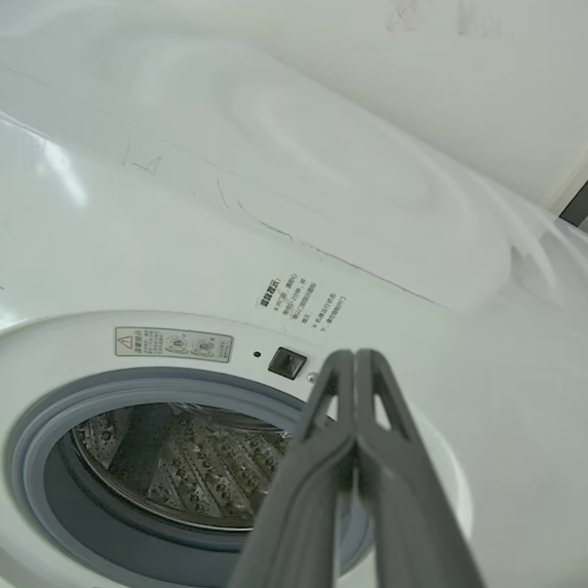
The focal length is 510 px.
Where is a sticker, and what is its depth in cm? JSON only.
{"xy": [140, 343], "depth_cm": 35.9}
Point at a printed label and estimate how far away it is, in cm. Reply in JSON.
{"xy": [299, 299], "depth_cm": 31.3}
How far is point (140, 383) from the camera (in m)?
0.379
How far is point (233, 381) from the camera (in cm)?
38.2
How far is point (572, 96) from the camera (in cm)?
80.6
